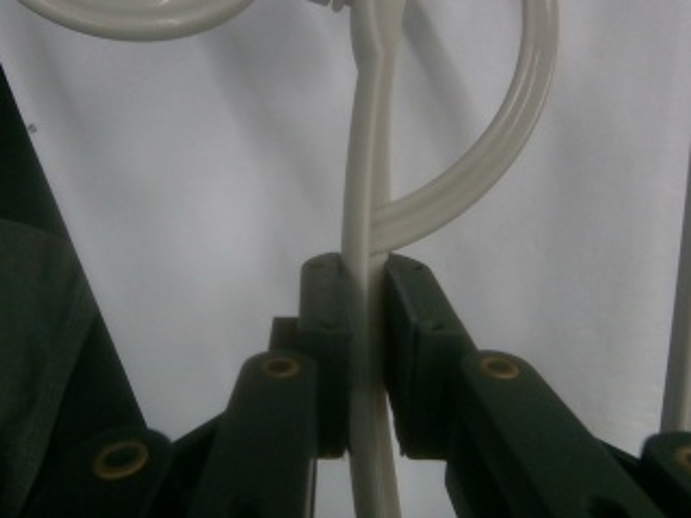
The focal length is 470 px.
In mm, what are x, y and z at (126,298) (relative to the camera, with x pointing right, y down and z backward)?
(-72, 13, -150)

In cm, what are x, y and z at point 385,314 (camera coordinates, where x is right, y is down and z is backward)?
(0.8, 1.1, -9.7)

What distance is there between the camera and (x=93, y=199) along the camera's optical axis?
0.153 m

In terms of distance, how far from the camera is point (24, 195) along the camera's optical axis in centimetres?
21.4

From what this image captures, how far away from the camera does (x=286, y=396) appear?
64 mm

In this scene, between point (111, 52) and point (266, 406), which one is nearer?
point (266, 406)

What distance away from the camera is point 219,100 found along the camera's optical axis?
0.161 meters

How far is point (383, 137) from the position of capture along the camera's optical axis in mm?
108

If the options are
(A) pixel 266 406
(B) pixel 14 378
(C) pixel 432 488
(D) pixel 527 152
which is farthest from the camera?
(B) pixel 14 378

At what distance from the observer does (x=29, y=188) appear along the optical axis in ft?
0.706

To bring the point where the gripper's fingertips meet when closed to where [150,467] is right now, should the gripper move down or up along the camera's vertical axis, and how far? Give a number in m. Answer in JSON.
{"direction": "down", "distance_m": 0.018}

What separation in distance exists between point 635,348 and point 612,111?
8.4 centimetres

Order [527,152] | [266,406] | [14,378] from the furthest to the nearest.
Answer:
[14,378] > [527,152] > [266,406]

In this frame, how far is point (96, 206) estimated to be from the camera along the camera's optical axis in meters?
0.153

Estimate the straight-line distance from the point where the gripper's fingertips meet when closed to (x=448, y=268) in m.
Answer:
0.059

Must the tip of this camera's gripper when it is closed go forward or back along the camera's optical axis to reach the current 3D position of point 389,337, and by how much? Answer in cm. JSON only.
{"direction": "back", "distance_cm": 2.1}

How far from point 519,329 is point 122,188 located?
5.60 inches

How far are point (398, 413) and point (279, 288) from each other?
8.0cm

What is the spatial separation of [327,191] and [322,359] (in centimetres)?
9.3

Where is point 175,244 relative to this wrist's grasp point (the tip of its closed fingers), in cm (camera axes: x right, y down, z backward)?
(-5.9, -1.1, -4.1)

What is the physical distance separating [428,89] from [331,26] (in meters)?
0.041

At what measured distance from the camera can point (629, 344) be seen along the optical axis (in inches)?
6.45

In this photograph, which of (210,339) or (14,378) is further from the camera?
(14,378)

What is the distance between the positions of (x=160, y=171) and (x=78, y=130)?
3.2 centimetres

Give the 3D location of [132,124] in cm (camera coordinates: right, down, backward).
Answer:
(-7.3, -4.7, -15.7)

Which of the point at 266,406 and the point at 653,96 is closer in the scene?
the point at 266,406

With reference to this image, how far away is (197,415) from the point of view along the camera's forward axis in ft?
0.486
